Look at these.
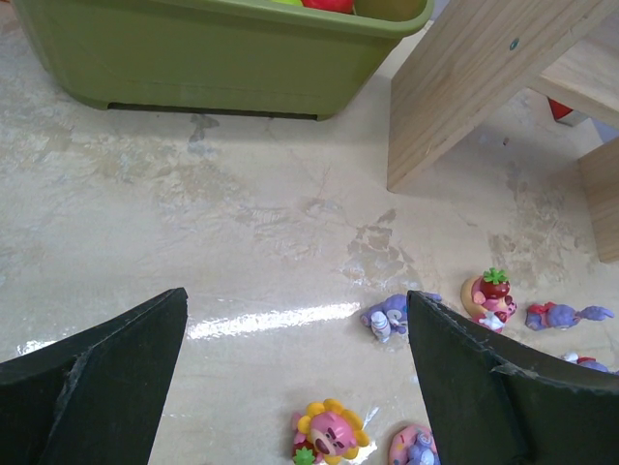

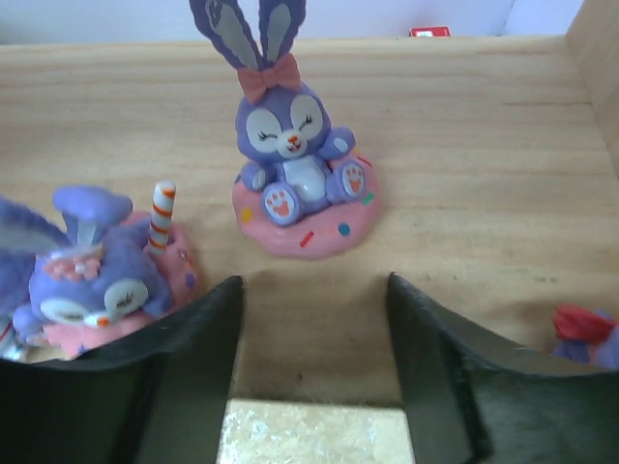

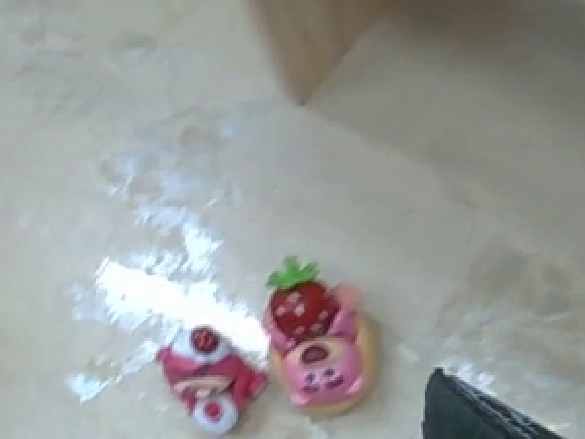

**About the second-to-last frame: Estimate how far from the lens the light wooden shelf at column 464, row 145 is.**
I'd estimate 0.182 metres.

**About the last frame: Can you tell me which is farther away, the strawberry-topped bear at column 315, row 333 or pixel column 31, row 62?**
I think pixel column 31, row 62.

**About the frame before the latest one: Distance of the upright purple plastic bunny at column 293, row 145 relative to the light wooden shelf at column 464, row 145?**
I get 0.089 metres.

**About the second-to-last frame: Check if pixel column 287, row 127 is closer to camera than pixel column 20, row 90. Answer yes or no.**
yes

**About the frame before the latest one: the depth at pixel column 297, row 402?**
Roughly 0.137 metres from the viewpoint.

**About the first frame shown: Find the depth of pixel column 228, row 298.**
Somewhere near 0.360 metres.

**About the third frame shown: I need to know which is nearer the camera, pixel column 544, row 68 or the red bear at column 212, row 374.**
Closer: the red bear at column 212, row 374

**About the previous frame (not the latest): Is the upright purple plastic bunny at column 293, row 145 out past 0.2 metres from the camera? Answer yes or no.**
no

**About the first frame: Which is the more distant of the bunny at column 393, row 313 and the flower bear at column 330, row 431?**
My answer is the bunny.

